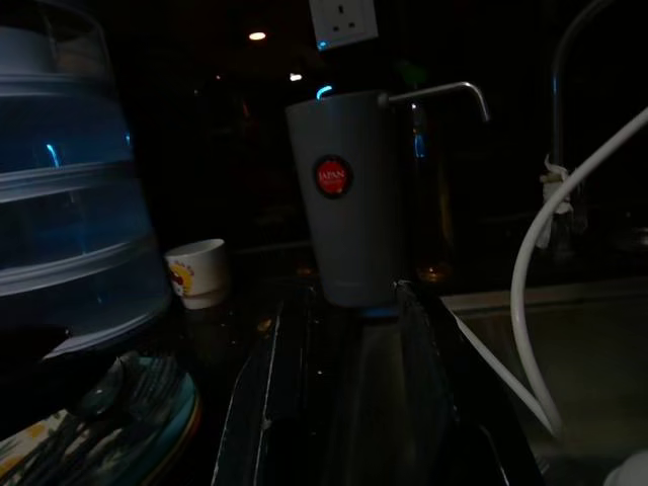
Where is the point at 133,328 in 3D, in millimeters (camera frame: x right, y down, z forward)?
(-239, 129, 519)

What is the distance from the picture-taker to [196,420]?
11.54 inches

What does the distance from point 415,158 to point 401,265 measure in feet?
0.421

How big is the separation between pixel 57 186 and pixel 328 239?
0.309 meters

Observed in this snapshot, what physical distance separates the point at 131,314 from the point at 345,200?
1.042 ft

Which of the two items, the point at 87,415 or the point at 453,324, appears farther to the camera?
the point at 87,415

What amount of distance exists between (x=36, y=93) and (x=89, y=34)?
0.414 feet

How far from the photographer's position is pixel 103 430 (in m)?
0.280

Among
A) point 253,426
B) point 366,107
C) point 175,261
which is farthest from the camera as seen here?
point 175,261

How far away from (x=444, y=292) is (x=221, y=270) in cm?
30.3

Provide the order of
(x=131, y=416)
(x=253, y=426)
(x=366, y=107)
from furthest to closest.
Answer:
(x=366, y=107), (x=131, y=416), (x=253, y=426)

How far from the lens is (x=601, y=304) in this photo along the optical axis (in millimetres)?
439

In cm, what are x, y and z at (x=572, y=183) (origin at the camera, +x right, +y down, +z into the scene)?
(15.9, -2.8, 25.6)

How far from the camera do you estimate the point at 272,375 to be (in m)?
0.073

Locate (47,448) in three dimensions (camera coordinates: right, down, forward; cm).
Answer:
(-18.4, 14.9, 27.4)

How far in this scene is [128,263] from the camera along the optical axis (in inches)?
20.81

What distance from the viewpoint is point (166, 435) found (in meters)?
0.272

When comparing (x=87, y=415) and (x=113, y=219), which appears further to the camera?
(x=113, y=219)

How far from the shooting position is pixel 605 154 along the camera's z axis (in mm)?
254

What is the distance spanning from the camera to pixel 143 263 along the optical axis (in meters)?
0.548

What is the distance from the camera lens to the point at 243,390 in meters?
0.073

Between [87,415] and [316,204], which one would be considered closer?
[87,415]

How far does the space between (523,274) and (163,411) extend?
0.270 metres
